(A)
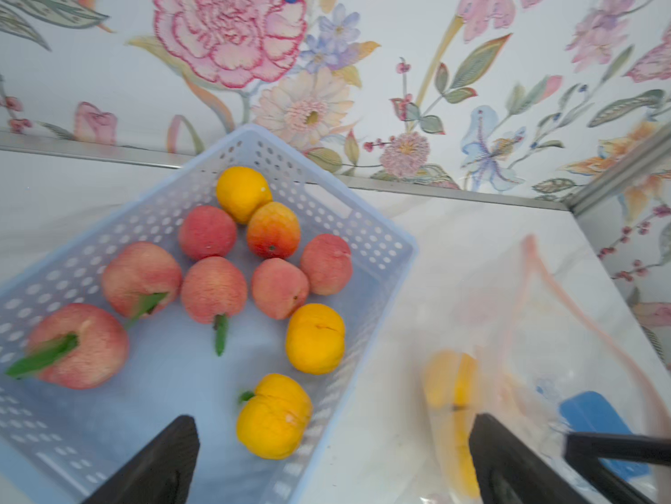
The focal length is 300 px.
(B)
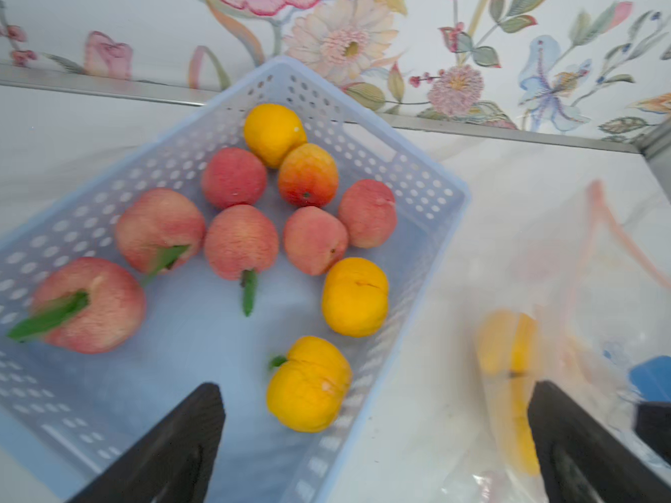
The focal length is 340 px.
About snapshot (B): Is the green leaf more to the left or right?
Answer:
left
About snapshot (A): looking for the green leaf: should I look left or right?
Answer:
left
